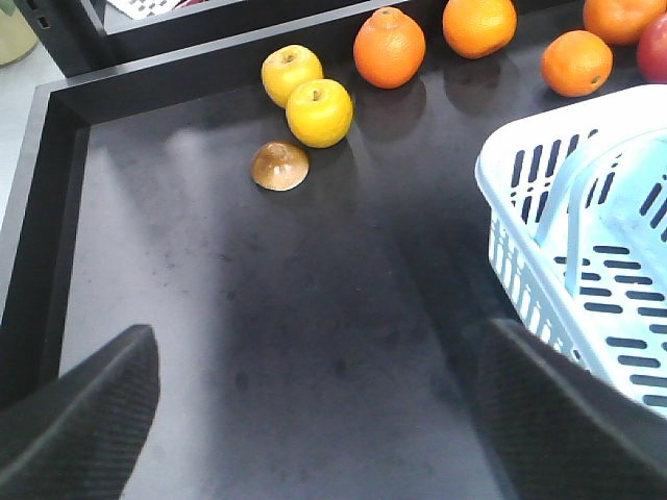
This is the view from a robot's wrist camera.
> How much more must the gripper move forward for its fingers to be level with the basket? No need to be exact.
about 184 millimetres
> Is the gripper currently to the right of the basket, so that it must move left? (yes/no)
no
